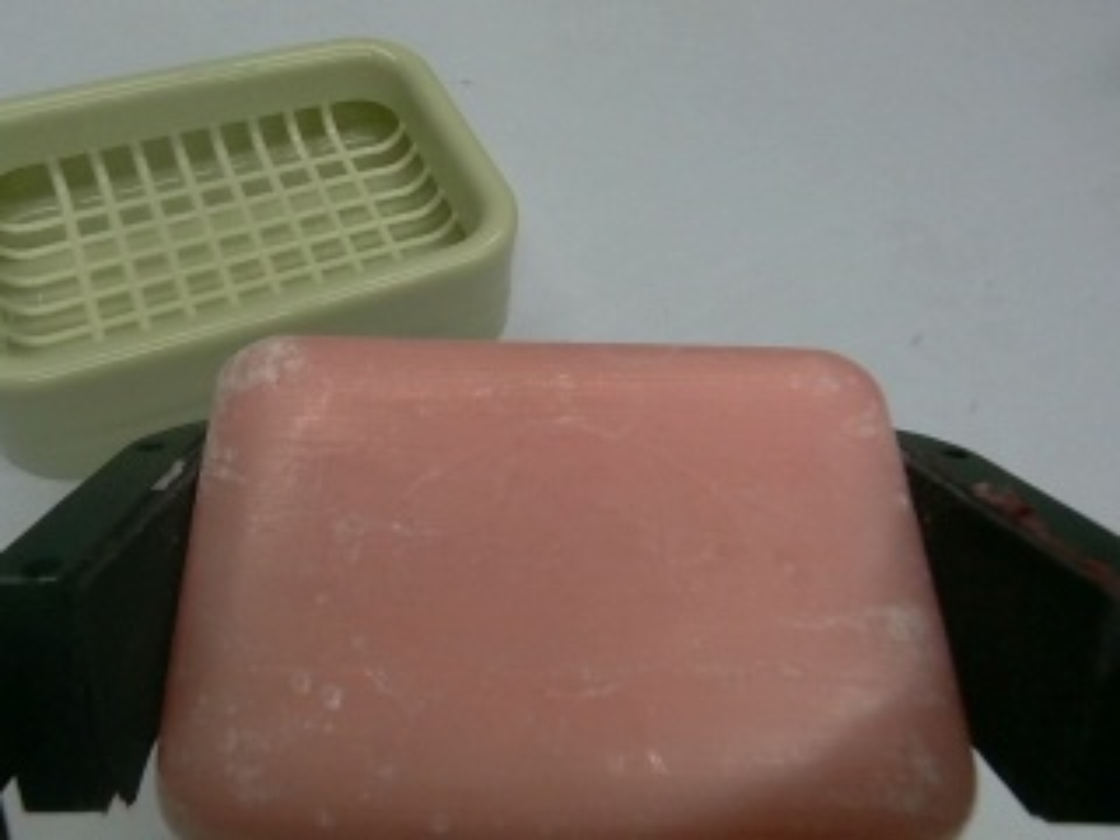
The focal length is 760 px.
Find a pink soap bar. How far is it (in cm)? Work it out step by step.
Pixel: (561, 621)
Edges: (183, 589), (929, 589)
Apparent size = 929 - 183 = 746 px
Physical size: about 7.1 cm
Depth = focal length * physical size / apparent size = 760 * 7.1 / 746 = 7.2 cm
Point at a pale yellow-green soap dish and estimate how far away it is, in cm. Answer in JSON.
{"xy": [176, 215], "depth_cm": 18.1}
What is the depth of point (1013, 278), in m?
0.219
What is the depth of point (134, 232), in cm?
17.8
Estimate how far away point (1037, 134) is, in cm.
25.6
